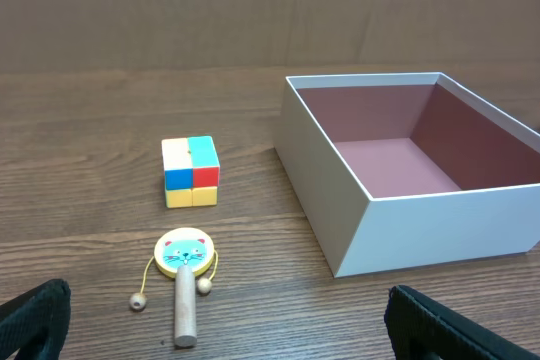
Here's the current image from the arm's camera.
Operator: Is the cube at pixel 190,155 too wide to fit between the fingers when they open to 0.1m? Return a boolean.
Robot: false
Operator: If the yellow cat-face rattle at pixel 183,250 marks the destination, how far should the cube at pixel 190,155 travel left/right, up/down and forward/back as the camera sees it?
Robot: left by 0.002m; down by 0.081m; back by 0.032m
